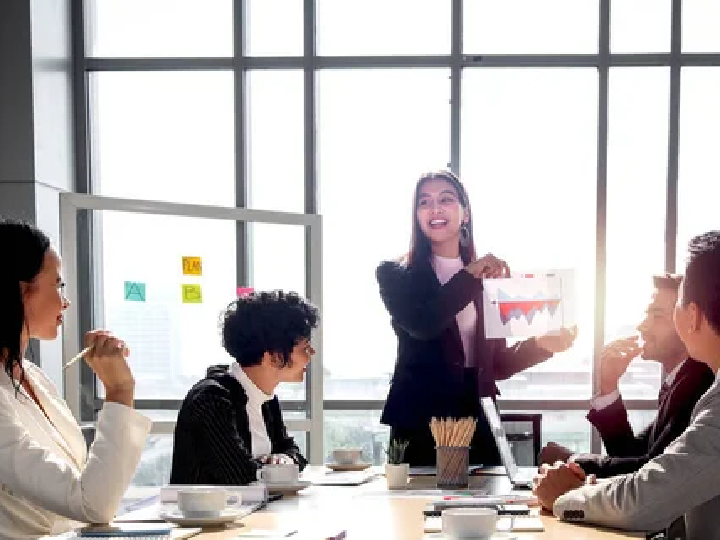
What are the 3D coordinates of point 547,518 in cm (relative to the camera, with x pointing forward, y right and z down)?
(180, 38, 51)

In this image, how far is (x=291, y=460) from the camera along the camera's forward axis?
94.6 inches

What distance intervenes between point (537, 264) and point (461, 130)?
0.83m

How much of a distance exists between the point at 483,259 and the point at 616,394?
0.61m

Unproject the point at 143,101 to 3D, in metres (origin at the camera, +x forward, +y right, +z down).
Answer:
(4.93, -1.18, -0.92)

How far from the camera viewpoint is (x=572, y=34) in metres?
4.68

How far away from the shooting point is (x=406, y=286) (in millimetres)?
2979

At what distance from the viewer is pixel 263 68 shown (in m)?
4.82

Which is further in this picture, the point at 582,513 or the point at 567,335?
the point at 567,335

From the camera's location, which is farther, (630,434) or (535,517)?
(630,434)

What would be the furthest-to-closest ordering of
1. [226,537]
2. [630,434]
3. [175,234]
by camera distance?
[175,234] > [630,434] > [226,537]

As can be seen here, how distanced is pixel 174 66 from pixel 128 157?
0.55 meters

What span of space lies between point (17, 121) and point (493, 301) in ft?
9.08

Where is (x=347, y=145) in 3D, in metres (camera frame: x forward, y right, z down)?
(4.85, -0.07, -0.68)

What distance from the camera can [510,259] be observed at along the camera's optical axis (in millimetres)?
4757

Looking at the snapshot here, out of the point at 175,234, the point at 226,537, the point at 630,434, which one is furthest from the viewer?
the point at 175,234

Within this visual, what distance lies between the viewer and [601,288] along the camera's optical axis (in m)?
4.62

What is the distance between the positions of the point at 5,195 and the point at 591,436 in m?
3.23

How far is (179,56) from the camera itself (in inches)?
191

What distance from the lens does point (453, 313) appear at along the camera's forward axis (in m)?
2.91

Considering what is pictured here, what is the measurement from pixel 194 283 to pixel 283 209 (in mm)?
681

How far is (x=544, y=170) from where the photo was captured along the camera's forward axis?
15.5 ft

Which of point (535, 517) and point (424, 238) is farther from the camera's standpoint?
point (424, 238)
